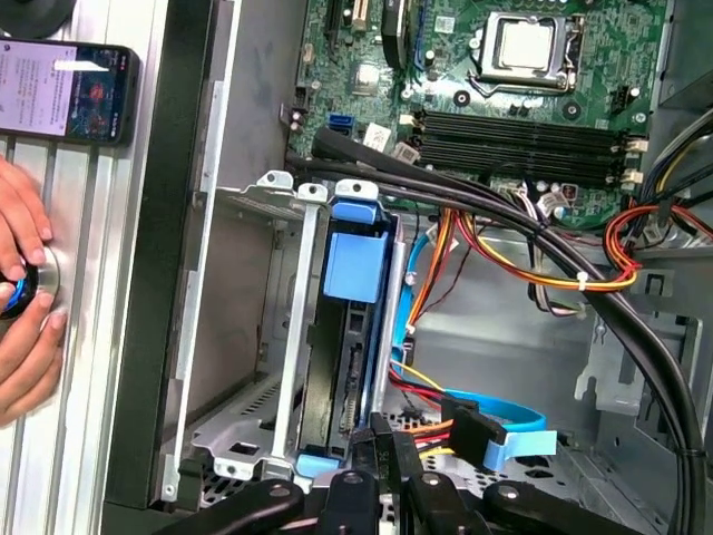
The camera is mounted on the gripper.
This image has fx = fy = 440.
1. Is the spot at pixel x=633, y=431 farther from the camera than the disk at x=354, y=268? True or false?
True
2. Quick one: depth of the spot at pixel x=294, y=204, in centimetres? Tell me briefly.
In this image, the depth of the spot at pixel x=294, y=204 is roughly 22.0 centimetres.
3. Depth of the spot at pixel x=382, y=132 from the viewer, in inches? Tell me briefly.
The range from the camera to the spot at pixel x=382, y=132 is 9.8 inches.
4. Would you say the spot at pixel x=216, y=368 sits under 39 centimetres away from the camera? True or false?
True
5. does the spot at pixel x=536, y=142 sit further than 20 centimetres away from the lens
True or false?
True
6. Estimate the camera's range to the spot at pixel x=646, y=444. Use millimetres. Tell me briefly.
Relative to the camera, the spot at pixel x=646, y=444 sits at a depth of 246 millimetres.
